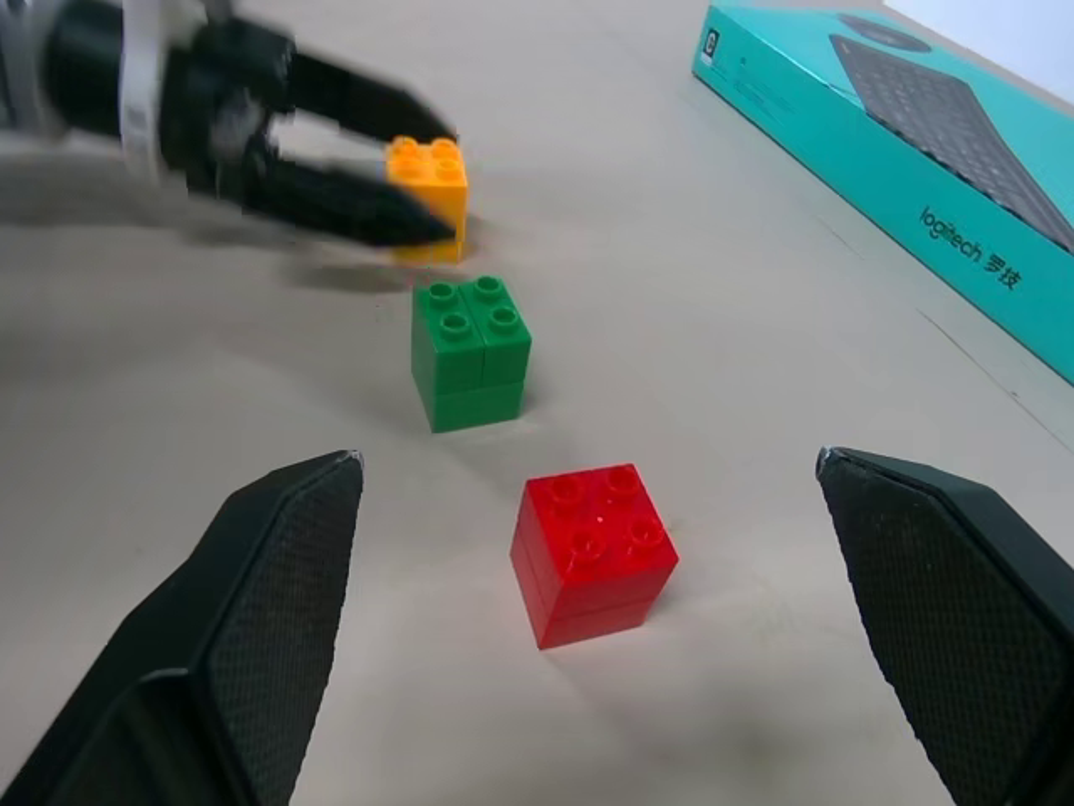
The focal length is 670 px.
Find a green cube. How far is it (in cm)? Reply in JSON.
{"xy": [470, 353], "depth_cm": 20.1}
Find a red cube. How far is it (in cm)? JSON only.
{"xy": [589, 553], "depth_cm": 15.5}
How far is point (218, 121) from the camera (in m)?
0.22
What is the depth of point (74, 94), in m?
0.22
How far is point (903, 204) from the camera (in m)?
0.34
